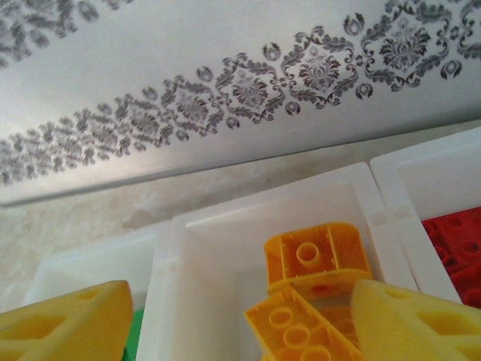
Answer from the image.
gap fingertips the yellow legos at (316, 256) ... 90 millimetres
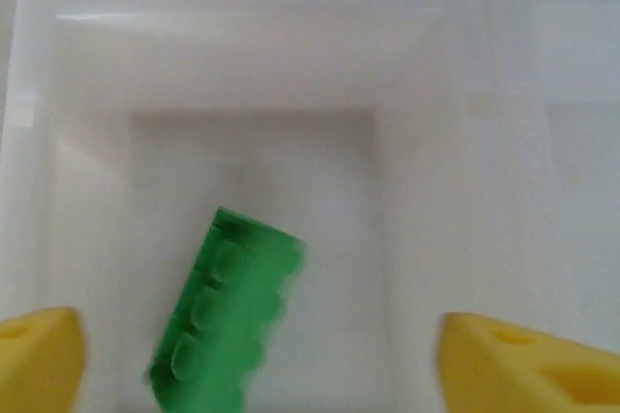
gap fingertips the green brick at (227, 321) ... 60 millimetres
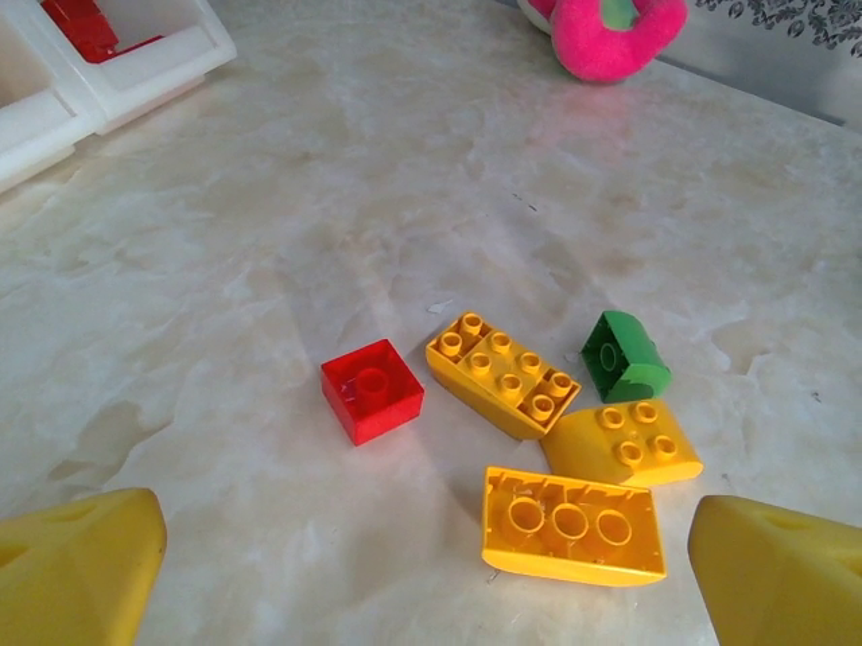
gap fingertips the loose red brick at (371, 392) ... 127 millimetres
